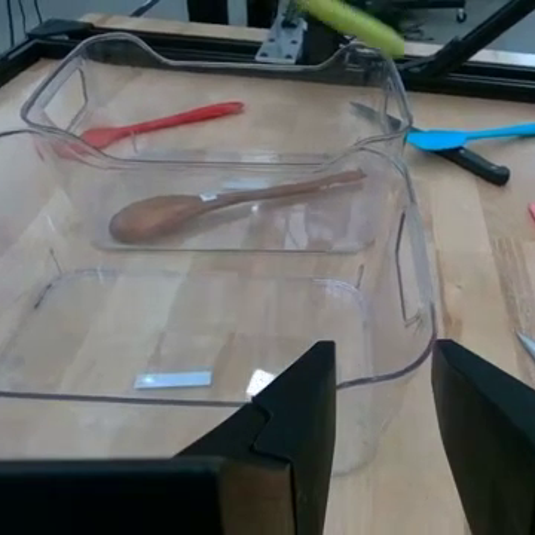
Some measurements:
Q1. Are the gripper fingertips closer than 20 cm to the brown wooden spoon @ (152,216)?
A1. no

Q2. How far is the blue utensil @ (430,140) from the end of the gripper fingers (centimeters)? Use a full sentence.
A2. The straight-line distance between the gripper tips and the blue utensil @ (430,140) is 41.3 cm.

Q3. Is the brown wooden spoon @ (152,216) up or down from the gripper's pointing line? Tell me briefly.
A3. Go down.

